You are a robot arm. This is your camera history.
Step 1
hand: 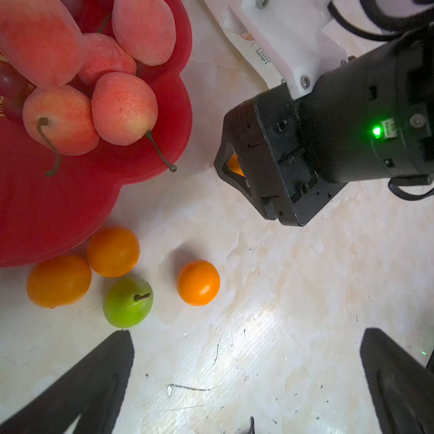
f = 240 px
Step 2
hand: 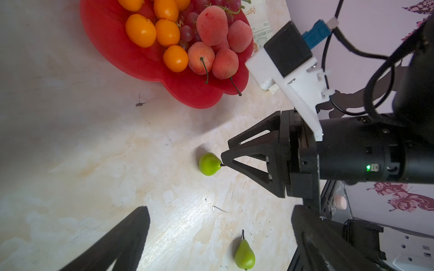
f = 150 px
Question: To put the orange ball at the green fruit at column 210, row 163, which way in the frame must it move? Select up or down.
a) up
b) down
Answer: b

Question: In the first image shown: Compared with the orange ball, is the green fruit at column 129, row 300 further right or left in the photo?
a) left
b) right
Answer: a

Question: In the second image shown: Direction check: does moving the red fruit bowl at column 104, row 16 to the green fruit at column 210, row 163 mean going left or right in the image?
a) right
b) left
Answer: a

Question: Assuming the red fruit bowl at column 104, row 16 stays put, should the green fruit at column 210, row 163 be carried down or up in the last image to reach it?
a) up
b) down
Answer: a

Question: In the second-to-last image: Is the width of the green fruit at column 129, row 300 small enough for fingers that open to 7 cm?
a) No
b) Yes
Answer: b

